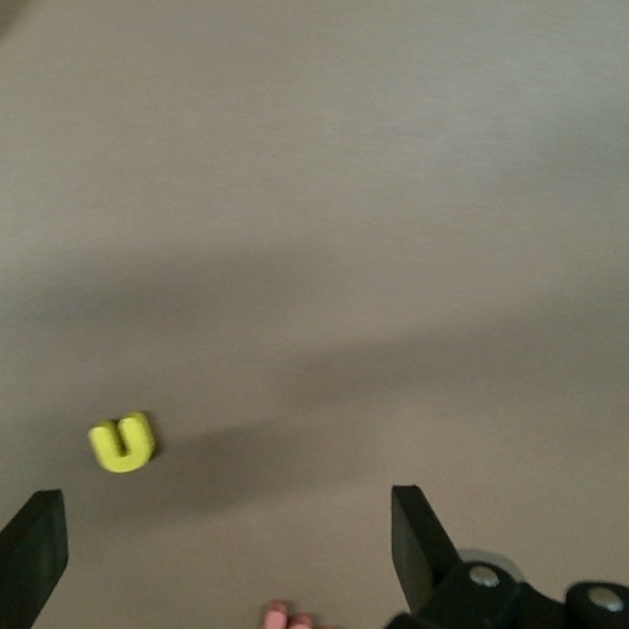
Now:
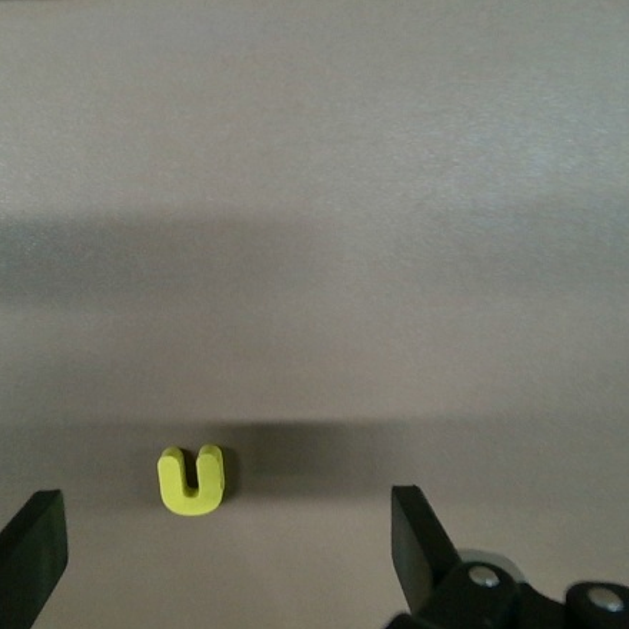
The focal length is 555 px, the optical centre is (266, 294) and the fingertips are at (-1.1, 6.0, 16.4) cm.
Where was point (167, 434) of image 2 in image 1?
[99, 411]
